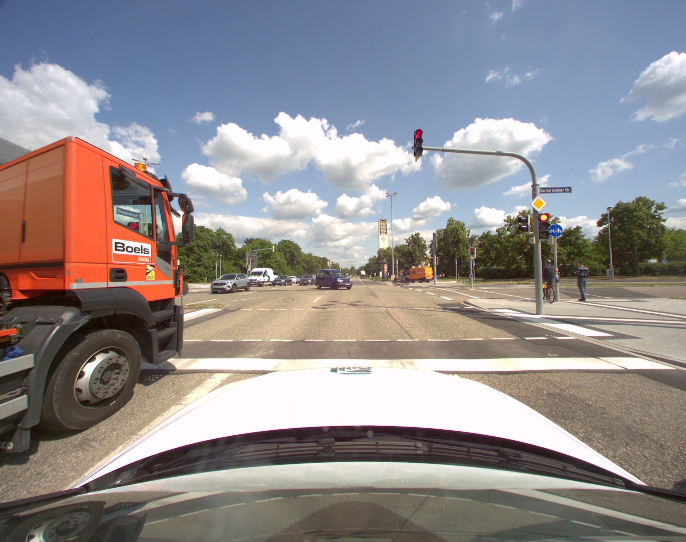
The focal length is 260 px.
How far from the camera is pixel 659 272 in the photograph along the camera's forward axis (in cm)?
3584

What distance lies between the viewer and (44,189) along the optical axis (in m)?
2.35

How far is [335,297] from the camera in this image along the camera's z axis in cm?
1478

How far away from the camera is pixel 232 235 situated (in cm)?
6203

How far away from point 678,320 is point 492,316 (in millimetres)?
4396

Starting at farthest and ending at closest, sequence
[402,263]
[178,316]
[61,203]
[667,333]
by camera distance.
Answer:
[402,263], [667,333], [178,316], [61,203]

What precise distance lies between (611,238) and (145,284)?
4413 cm

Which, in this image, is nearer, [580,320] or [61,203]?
[61,203]

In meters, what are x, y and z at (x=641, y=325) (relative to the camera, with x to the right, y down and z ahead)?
(7.31, 1.38, 6.39)

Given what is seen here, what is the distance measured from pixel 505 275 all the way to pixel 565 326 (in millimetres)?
39122

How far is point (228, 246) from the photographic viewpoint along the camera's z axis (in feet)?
202

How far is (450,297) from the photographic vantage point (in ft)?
45.2

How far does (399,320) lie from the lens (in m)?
7.91

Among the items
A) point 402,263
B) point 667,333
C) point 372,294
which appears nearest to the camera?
point 667,333

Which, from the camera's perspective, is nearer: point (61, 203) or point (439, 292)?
point (61, 203)

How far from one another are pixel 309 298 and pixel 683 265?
52510 millimetres

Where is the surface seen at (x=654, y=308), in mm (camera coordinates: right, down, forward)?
(10623, 1327, 8892)

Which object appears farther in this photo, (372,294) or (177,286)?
(372,294)

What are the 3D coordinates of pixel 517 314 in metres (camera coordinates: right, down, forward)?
(5.54, 1.45, 8.37)

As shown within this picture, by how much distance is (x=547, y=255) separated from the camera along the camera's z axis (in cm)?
3594

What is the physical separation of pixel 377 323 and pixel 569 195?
6.95 meters

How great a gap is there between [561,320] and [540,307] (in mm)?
2398

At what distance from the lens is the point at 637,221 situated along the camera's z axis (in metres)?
29.8
